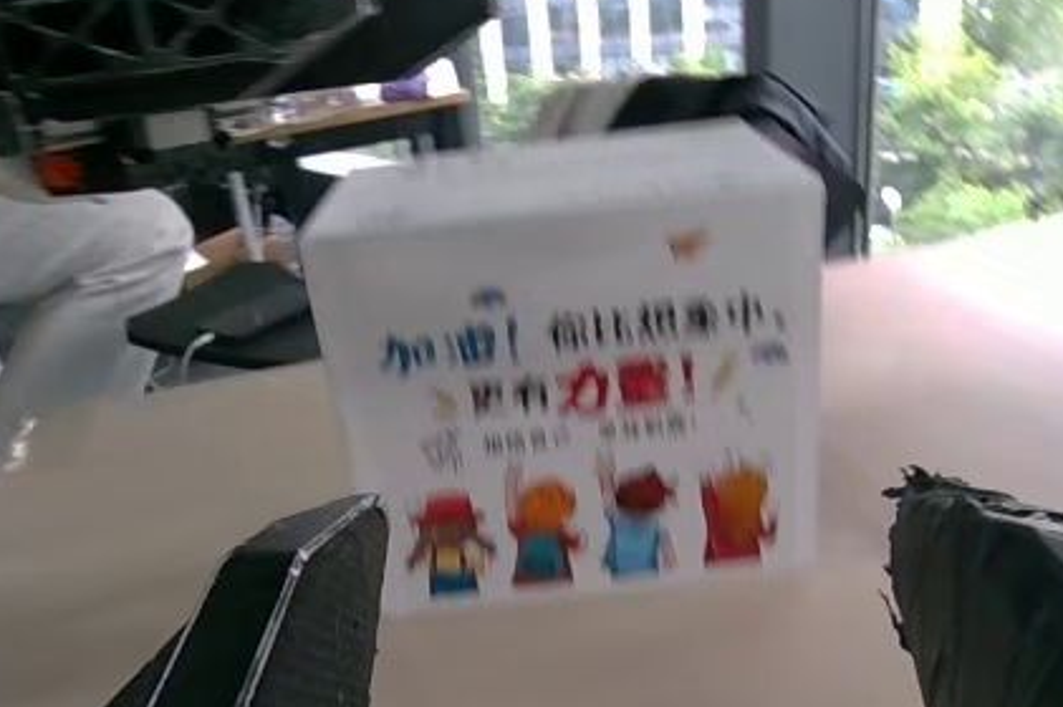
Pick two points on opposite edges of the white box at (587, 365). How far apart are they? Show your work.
True span ≈ 15.6 cm
Opposite edges: (335, 392), (822, 341)
Span in pixels = √((822 - 335)² + (392 - 341)²) = 490 px
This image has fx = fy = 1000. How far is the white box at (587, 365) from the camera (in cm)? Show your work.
Depth = focal length × true span / span in pixels = 1000 × 15.6 / 490 = 31.8 cm
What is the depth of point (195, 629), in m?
0.072
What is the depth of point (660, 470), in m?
0.337
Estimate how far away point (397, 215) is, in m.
0.315
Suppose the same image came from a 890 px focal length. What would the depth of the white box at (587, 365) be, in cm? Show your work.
Depth = focal length × true span / span in pixels = 890 × 15.6 / 490 = 28.3 cm
